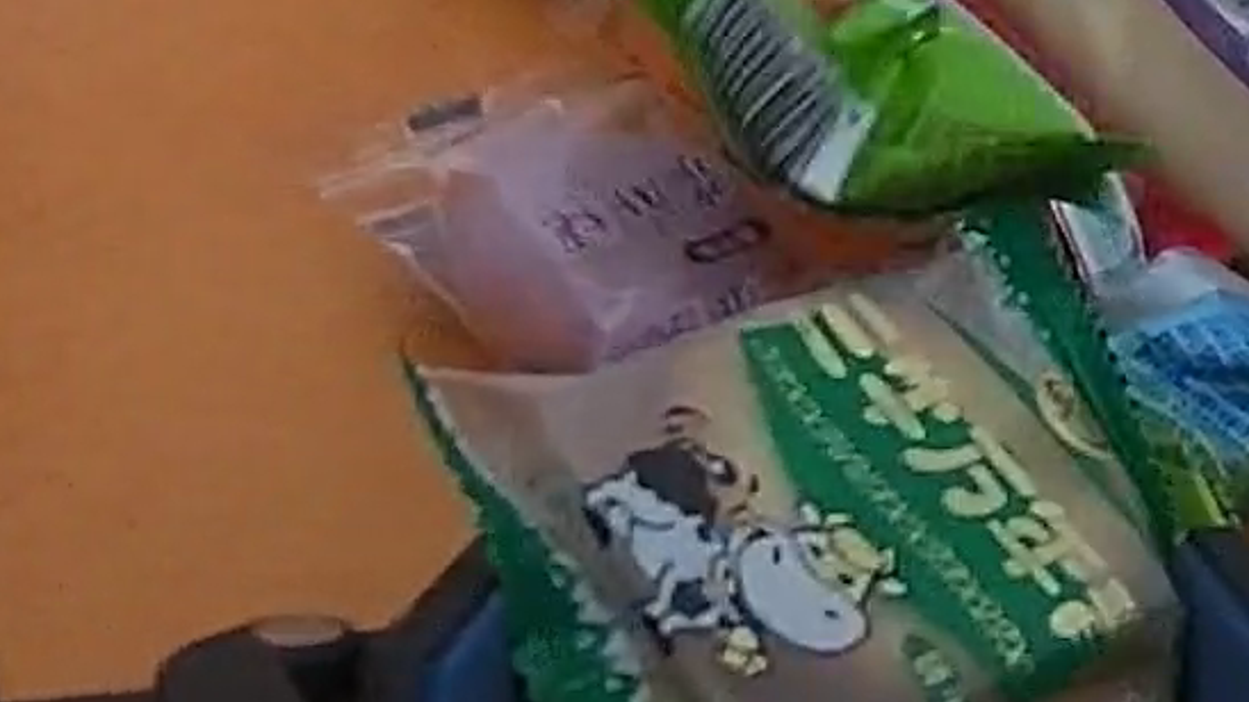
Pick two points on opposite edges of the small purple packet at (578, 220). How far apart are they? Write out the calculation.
Physical span ≈ 3.8 cm
Edge pixels: (456, 330), (691, 121)
Span in pixels = sqrt((691 - 456)^2 + (330 - 121)^2) = 314 px
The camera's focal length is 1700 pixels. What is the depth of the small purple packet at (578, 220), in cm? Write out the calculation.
Distance = focal length * physical span / span in pixels = 1700 * 3.8 / 314 = 20.6 cm
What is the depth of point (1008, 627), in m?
0.131
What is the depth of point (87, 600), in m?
0.173
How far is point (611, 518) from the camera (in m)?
0.131
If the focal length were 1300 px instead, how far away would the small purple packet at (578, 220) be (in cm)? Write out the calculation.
Distance = focal length * physical span / span in pixels = 1300 * 3.8 / 314 = 15.7 cm
